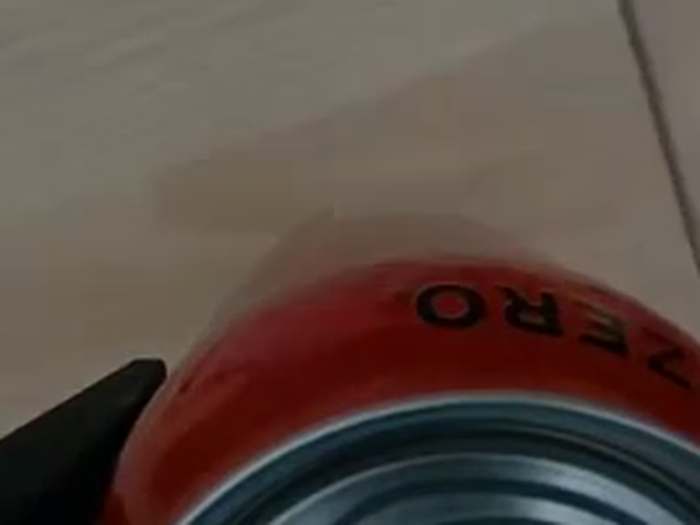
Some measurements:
Q: Which is farther out, point (233,87) or point (651,9)?
[a] point (233,87)
[b] point (651,9)
A: b
Q: Tell me the distance from the viewpoint to point (672,218).
[a] 20.6cm
[b] 42.8cm
A: a
Q: What's the depth of point (262,505) in this frame?
[a] 26.1cm
[b] 13.0cm
[c] 52.3cm
[d] 6.5cm
A: d
Q: how far is point (215,413) from point (651,9) in real life
[a] 21.7cm
[b] 5.1cm
[c] 2.5cm
[d] 10.5cm
A: a
Q: Camera distance of point (453,518)?
[a] 6.6cm
[b] 14.3cm
[c] 3.0cm
[d] 31.2cm
A: a
Q: What's the distance to point (565,343) from the camera position?
[a] 12.3cm
[b] 6.9cm
A: b
Q: camera to point (215,413) distance pls
[a] 4.9cm
[b] 7.1cm
A: b
